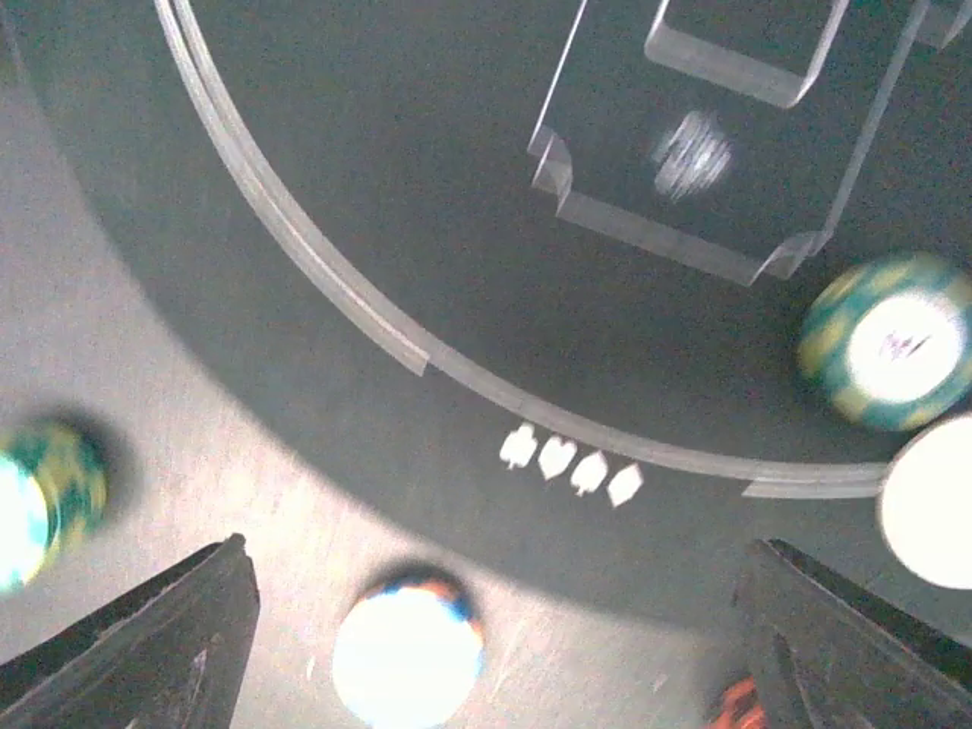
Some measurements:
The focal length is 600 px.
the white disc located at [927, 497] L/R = right
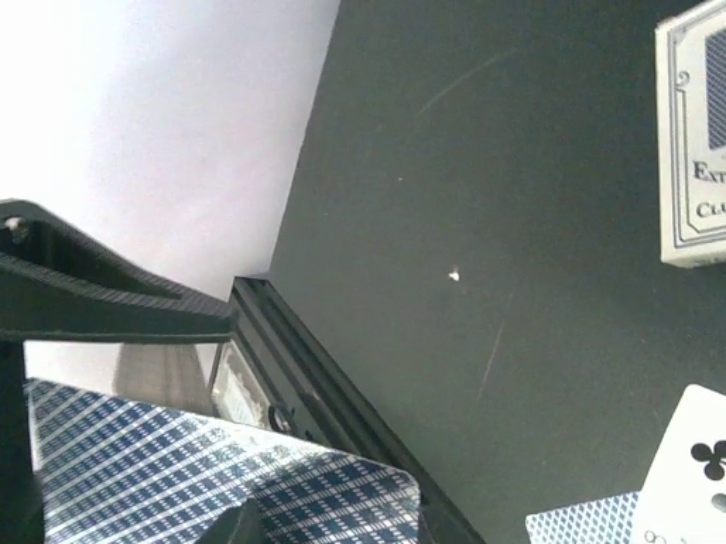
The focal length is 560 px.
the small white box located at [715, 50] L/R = right
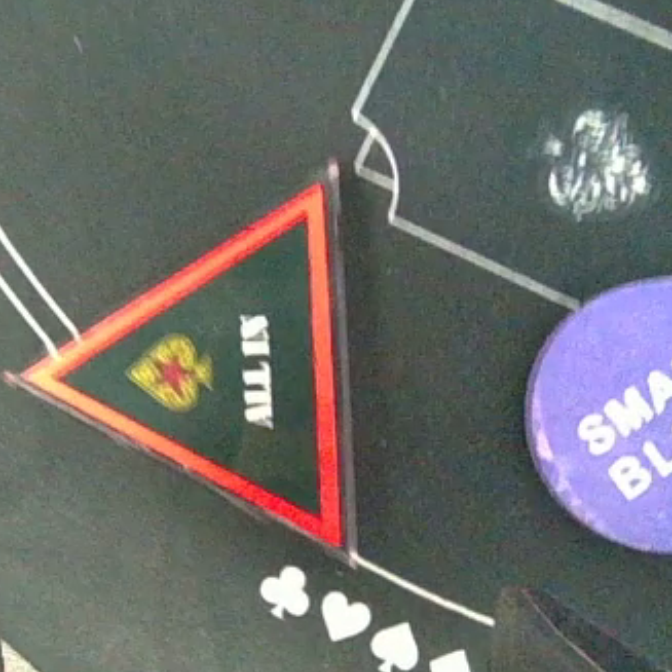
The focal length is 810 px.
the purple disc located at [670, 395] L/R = right
